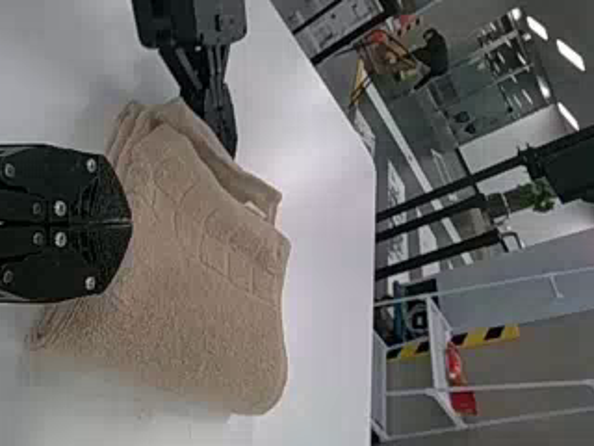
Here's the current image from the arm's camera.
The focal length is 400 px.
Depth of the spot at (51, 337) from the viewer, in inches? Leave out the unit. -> 8.4
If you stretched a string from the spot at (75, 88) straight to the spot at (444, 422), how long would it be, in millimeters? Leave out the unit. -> 2156
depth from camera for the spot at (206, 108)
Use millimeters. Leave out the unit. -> 339
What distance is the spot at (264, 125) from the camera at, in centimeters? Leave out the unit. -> 54.7
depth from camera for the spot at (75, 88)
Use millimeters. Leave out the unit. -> 302
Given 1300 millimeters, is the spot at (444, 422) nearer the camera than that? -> no
